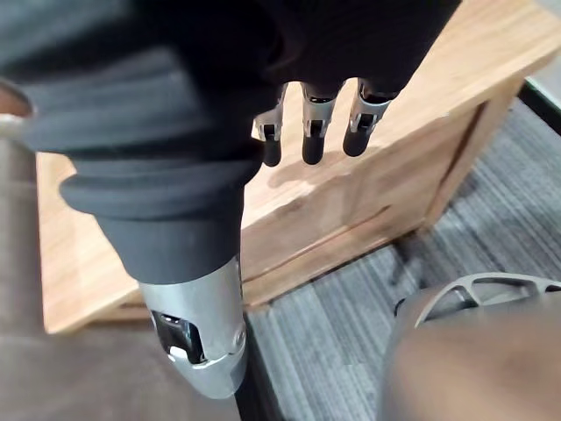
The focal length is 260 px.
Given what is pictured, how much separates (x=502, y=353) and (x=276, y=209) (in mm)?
175

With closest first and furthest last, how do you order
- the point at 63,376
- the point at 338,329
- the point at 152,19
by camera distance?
the point at 152,19, the point at 63,376, the point at 338,329

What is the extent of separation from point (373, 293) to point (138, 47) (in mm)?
618

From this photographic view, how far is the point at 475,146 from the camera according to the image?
0.294 m

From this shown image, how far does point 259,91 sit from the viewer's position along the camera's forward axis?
5.3 cm

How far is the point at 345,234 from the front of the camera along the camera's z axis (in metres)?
0.400

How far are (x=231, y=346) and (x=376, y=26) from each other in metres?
0.088

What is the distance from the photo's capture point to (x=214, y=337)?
0.242ft

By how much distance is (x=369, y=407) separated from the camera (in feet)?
1.692

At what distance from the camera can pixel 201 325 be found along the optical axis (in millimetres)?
70

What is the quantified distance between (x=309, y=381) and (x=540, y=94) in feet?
2.549

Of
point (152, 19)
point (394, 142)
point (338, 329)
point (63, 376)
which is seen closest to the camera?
point (152, 19)

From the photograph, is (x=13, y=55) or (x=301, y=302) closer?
(x=13, y=55)

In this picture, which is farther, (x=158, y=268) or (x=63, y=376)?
(x=63, y=376)

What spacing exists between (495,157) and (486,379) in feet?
2.038

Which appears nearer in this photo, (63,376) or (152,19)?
(152,19)

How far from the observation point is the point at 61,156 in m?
0.324

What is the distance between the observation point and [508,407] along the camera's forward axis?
13.4 centimetres

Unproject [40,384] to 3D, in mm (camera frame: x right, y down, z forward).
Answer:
(-231, 163, 255)

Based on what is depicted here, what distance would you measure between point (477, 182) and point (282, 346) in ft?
1.865

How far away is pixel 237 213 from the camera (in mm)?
66

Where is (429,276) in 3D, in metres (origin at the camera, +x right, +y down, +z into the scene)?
(0.325, 0.118, 0.554)

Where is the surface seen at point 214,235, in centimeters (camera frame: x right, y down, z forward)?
(-1.4, 0.4, 6.2)
